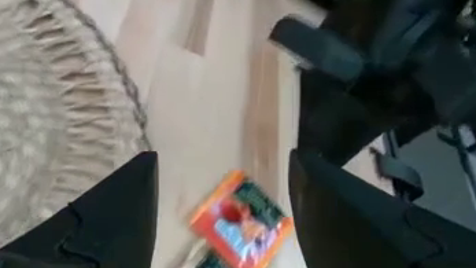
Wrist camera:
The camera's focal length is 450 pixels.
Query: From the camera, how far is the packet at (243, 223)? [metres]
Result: About 0.347 m.
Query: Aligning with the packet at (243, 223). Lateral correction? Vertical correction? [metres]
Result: Approximately 0.034 m to the right and 0.157 m down.
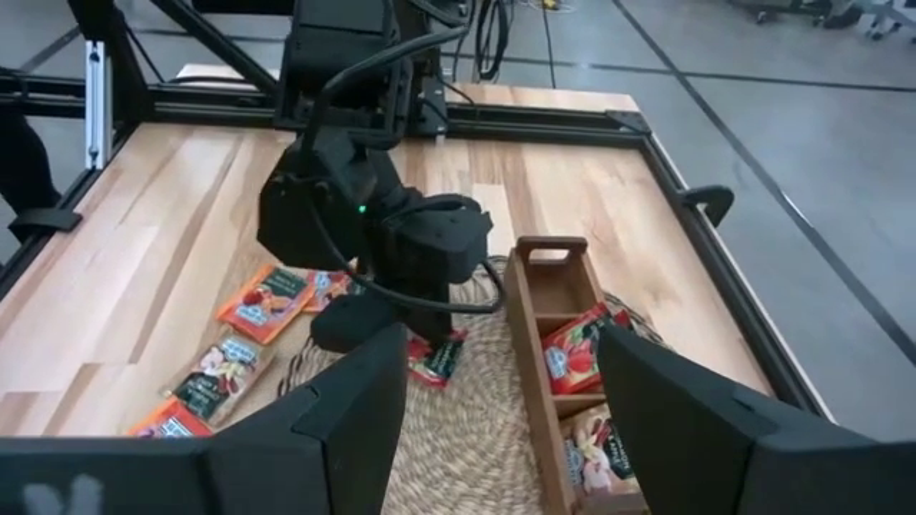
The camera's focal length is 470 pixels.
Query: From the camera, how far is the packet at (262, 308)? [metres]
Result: About 0.440 m.
